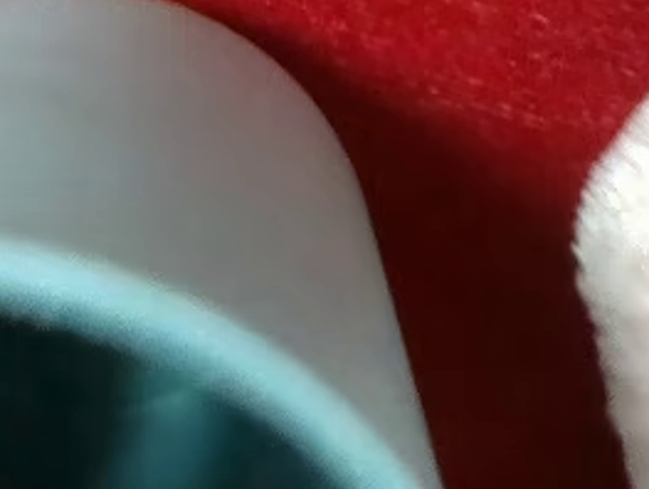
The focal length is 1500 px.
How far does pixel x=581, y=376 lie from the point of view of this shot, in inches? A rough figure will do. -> approximately 8 inches
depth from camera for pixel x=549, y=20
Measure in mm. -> approximately 186 millimetres
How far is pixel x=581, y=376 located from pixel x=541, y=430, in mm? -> approximately 9 millimetres
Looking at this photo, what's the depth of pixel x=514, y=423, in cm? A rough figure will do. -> approximately 21 centimetres
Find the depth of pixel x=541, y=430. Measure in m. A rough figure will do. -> approximately 0.21 metres
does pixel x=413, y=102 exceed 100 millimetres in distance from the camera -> yes
